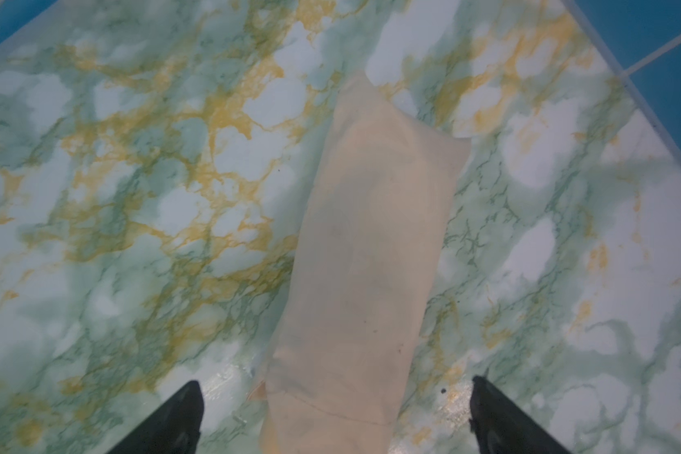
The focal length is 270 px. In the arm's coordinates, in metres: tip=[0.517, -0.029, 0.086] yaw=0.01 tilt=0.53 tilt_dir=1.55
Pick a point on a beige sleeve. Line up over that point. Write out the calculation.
Beige sleeve: at (367, 255)
Where the gripper would land: (329, 362)
Offset right in the image ≈ 0.017 m
Offset up in the image ≈ 0.047 m
Image right, in the arm's axes = (cos(yaw), sin(yaw)) = (cos(0.01), sin(0.01)) = (1.000, 0.010)
Image up, in the arm's axes = (-sin(yaw), cos(yaw)) = (-0.010, 1.000)
Move = offset right · image right + offset up · image up = 0.017 · (1.000, 0.010) + 0.047 · (-0.010, 1.000) = (0.017, 0.047) m
Goal = tip + move = (0.517, -0.029) + (0.017, 0.047) = (0.534, 0.018) m
Distance to move = √(0.017² + 0.047²) = 0.050 m
Lined up to begin with (within 0.02 m)? 0.050 ≥ 0.02, so no
